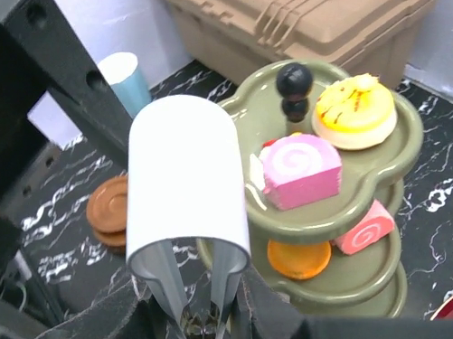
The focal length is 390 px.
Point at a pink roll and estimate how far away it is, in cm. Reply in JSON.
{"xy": [300, 158], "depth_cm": 30.0}
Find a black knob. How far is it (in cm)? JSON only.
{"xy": [295, 76], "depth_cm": 29.1}
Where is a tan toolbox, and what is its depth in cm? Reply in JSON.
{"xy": [244, 32], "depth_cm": 56.3}
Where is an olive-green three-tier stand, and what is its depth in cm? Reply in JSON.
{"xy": [359, 288], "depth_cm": 37.5}
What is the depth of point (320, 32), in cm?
48.4
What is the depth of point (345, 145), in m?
0.324
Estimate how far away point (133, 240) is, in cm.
10.9
